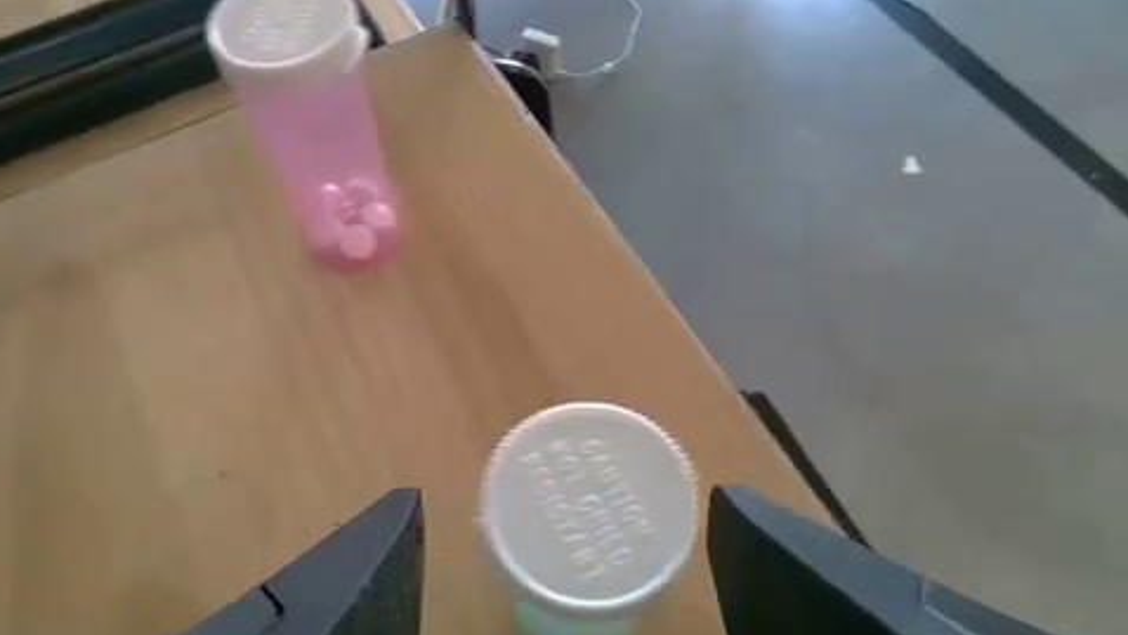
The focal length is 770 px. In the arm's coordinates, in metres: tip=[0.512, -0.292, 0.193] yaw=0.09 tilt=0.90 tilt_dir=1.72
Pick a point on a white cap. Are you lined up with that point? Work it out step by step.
White cap: pixel (591, 503)
Where the gripper would land if lowered vertically: (581, 516)
Error right in the image ≈ 0.000 m
Error up in the image ≈ -0.006 m
Image right, in the arm's axes = (cos(yaw), sin(yaw)) = (cos(0.09), sin(0.09)) = (0.996, 0.090)
Image up, in the arm's axes = (-sin(yaw), cos(yaw)) = (-0.090, 0.996)
Move = error right × image right + error up × image up = 0.000 × (0.996, 0.090) + (-0.006) × (-0.090, 0.996) = (0.001, -0.006) m
Goal = tip + move = (0.512, -0.292) + (0.001, -0.006) = (0.513, -0.298) m
Length of the move = √(0.001² + (-0.006)²) = 0.006 m
Lined up (within 0.02 m)? 0.006 < 0.02, so yes
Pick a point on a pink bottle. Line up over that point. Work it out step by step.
Pink bottle: pixel (300, 107)
Where the gripper would land if lowered vertically: (581, 516)
Error right in the image ≈ -0.048 m
Error up in the image ≈ 0.074 m
Image right, in the arm's axes = (cos(yaw), sin(yaw)) = (cos(0.09), sin(0.09)) = (0.996, 0.090)
Image up, in the arm's axes = (-sin(yaw), cos(yaw)) = (-0.090, 0.996)
Move = error right × image right + error up × image up = -0.048 × (0.996, 0.090) + 0.074 × (-0.090, 0.996) = (-0.054, 0.069) m
Goal = tip + move = (0.512, -0.292) + (-0.054, 0.069) = (0.458, -0.223) m
Length of the move = √((-0.054)² + 0.069²) = 0.088 m
Lined up before moving (within 0.02 m)? 0.088 ≥ 0.02, so no
